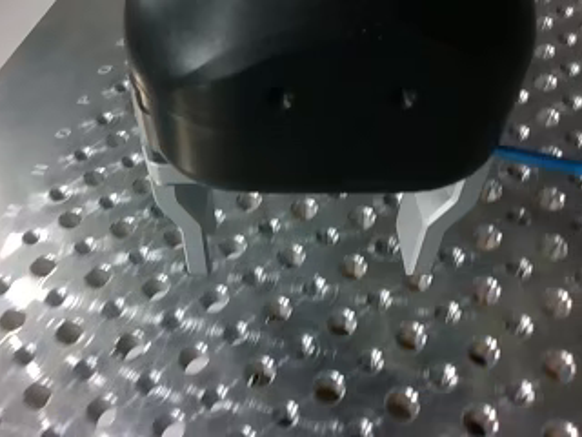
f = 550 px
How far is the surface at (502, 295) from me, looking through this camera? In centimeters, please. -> Approx. 17.0 centimeters
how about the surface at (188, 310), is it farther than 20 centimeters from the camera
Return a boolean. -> False
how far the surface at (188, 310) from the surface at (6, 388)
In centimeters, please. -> Approx. 5.7 centimeters
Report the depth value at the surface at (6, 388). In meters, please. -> Approx. 0.157 meters
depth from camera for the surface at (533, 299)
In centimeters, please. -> Approx. 16.9 centimeters
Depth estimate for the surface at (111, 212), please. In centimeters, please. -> Approx. 19.6 centimeters
